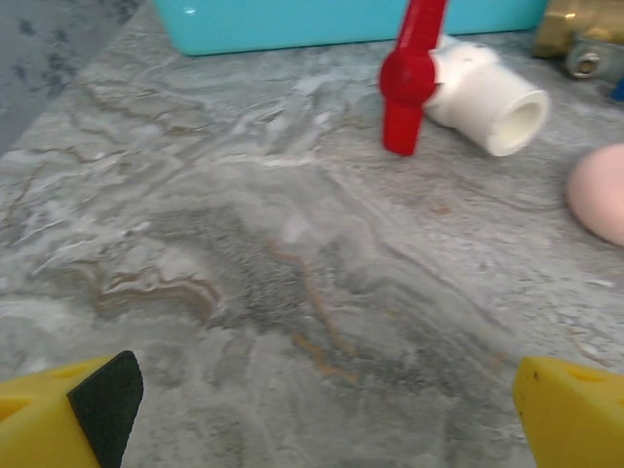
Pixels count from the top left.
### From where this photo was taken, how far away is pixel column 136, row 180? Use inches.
7.8 in

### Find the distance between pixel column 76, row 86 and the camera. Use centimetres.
25.4 cm

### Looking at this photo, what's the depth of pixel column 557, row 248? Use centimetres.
15.6 cm

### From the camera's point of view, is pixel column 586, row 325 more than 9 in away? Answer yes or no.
no

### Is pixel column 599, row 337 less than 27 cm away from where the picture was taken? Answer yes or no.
yes

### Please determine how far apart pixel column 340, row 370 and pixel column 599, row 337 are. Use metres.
0.093 m

